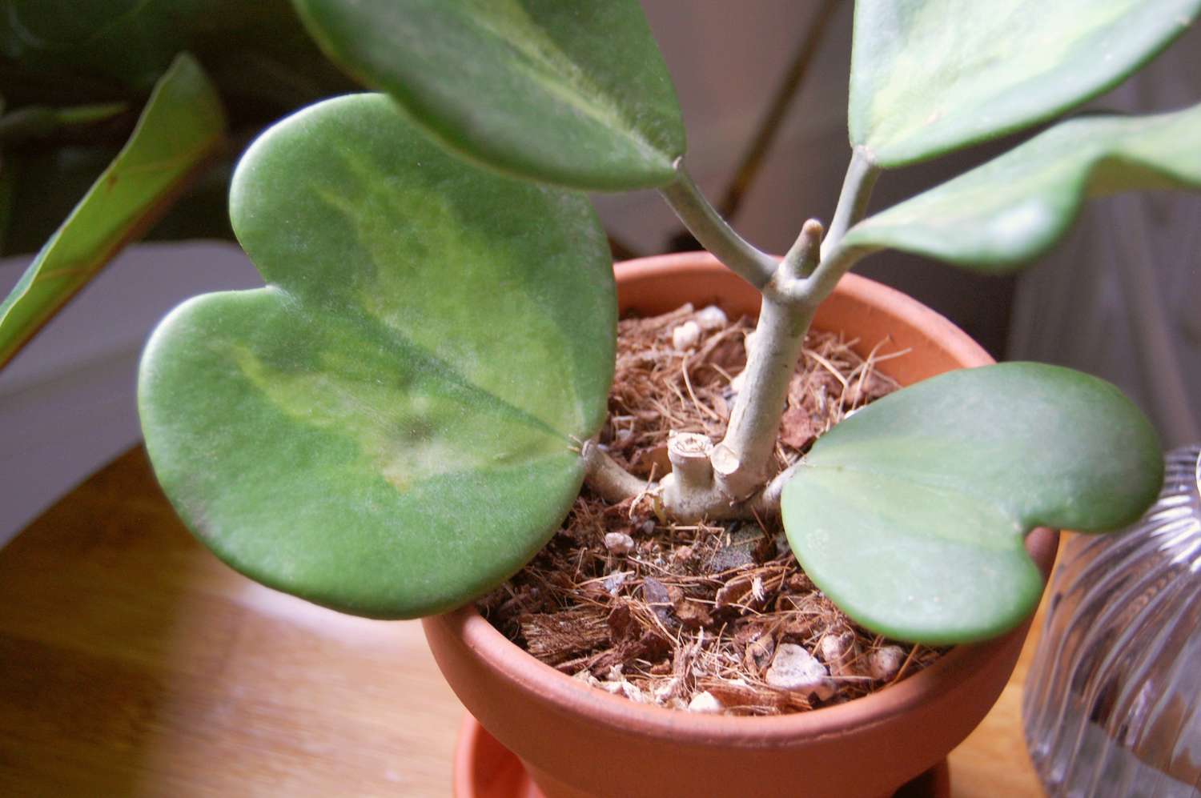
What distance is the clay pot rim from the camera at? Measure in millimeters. 201
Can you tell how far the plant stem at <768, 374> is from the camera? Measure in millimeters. 220
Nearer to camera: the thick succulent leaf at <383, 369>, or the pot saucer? thick succulent leaf
